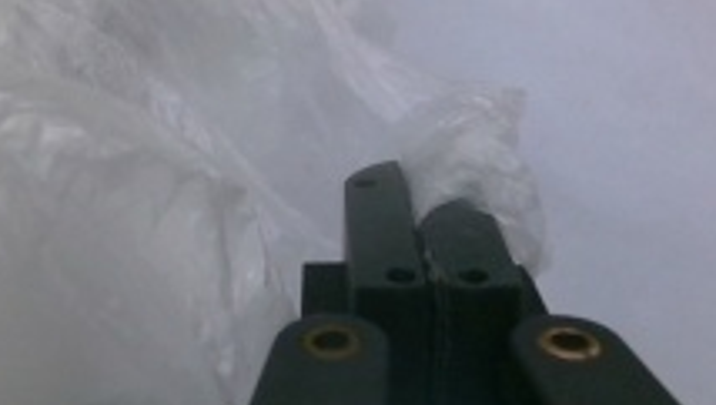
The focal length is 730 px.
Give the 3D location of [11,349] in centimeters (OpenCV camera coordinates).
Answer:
(-5.8, 2.5, 12.1)

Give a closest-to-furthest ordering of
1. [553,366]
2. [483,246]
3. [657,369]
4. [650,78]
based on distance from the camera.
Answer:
[553,366], [483,246], [657,369], [650,78]

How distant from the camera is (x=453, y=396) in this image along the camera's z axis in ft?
0.262

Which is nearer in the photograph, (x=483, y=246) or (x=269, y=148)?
(x=483, y=246)

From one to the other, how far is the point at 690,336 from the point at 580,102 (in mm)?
72

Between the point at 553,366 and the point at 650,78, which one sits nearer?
the point at 553,366

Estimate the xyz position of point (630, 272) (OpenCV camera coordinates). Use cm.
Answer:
(6.6, 1.7, 17.8)

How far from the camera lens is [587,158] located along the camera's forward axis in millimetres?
197

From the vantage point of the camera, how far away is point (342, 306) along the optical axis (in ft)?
0.281

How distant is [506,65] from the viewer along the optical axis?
21.4 centimetres

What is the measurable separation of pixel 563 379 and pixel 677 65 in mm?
182

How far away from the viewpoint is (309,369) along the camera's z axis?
0.217ft

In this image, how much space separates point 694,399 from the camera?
0.161 m

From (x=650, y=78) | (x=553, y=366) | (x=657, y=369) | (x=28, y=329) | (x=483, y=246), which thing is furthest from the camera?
(x=650, y=78)

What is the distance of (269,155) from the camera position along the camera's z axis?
6.67 inches

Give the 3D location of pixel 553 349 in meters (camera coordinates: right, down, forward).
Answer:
(0.019, 0.014, 0.070)

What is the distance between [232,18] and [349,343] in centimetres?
12.1

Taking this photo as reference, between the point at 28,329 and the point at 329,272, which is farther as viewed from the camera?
the point at 28,329

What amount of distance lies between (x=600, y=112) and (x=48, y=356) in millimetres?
156

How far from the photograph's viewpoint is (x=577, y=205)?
0.615 ft

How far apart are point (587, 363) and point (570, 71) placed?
0.162m

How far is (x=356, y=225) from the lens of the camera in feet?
0.308
